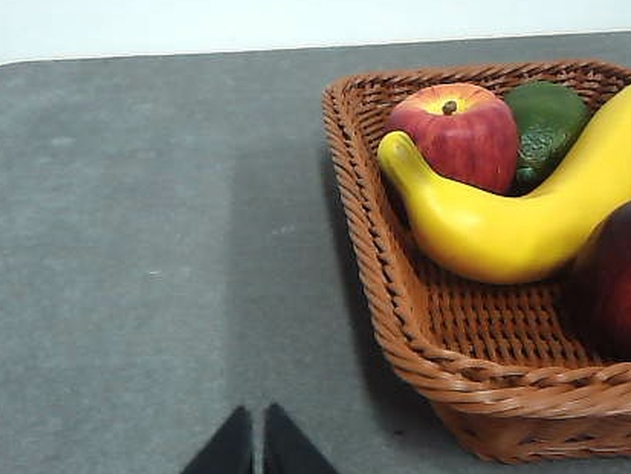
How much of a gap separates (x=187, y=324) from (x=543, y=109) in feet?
0.740

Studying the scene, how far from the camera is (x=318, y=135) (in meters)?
0.520

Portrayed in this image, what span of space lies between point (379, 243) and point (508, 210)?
0.236 feet

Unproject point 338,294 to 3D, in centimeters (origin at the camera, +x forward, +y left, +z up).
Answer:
(34.9, -1.1, -2.9)

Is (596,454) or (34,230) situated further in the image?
(34,230)

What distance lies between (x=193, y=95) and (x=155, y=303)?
0.306 metres

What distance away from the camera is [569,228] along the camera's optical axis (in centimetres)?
31.8

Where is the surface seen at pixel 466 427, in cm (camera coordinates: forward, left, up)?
(24.5, -5.2, -6.6)

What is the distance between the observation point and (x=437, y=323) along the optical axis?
1.025 ft

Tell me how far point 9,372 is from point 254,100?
0.351 metres

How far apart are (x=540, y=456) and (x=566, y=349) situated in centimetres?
6.5

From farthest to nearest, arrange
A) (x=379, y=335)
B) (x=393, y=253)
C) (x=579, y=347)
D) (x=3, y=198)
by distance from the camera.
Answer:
(x=3, y=198), (x=579, y=347), (x=393, y=253), (x=379, y=335)

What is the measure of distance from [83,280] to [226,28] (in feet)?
1.329

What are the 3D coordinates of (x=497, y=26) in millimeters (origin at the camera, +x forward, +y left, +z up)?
(727, -182, 212)

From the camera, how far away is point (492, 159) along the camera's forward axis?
34.6 centimetres

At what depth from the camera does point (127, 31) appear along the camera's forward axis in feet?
2.228

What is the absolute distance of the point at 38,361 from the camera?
30.4 centimetres

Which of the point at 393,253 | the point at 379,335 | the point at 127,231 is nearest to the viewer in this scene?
the point at 379,335

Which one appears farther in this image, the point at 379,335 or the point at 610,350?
the point at 610,350

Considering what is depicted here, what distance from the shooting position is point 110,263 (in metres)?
0.372

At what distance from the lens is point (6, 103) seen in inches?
23.50

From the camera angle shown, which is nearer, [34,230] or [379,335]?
[379,335]

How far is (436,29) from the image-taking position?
2.366 ft
